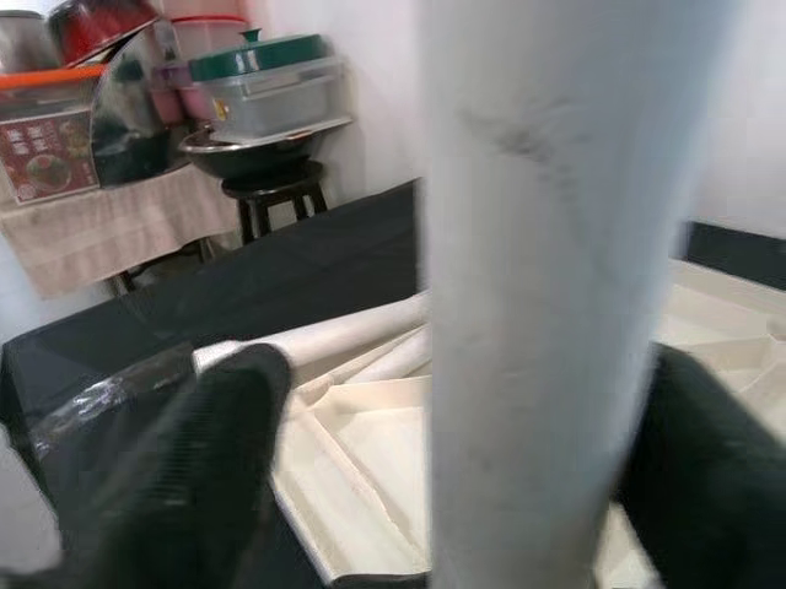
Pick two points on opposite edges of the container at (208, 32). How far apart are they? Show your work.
Real span ≈ 15.7 cm
Opposite edges: (177, 40), (247, 24)
Apparent span = √((247 - 177)² + (40 - 24)²) = 72 px
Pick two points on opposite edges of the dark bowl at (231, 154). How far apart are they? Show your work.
Real span ≈ 24.3 cm
Opposite edges: (181, 152), (305, 159)
Apparent span = √((305 - 181)² + (159 - 152)²) = 124 px
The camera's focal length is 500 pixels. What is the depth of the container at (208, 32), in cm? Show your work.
Depth = focal length × real span / apparent span = 500 × 15.7 / 72 = 109.0 cm
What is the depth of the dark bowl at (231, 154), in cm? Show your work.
Depth = focal length × real span / apparent span = 500 × 24.3 / 124 = 98.0 cm
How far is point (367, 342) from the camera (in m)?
0.445
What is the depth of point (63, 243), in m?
0.997
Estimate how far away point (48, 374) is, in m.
0.517
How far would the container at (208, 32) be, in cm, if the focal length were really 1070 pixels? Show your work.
Depth = focal length × real span / apparent span = 1070 × 15.7 / 72 = 233.3 cm
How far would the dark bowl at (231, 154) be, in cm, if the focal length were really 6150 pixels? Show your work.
Depth = focal length × real span / apparent span = 6150 × 24.3 / 124 = 1205.2 cm
